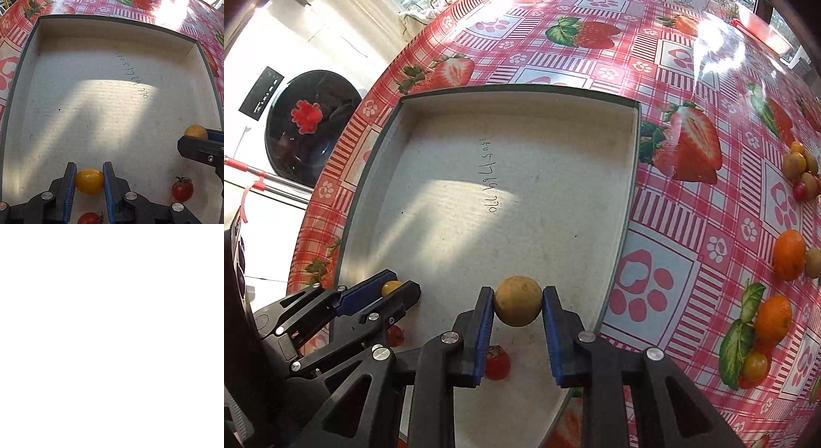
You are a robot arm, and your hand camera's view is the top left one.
measured distance the yellow cherry tomato at (89, 181) to the shallow cardboard tray at (19, 96): 0.095m
distance from camera to the shallow cardboard tray at (19, 96): 0.118m
measured distance pixel (180, 177) to pixel (196, 151): 0.050m
pixel (123, 169) distance from viewpoint: 0.131m
the yellow cherry tomato at (89, 181) distance from lens: 0.101m
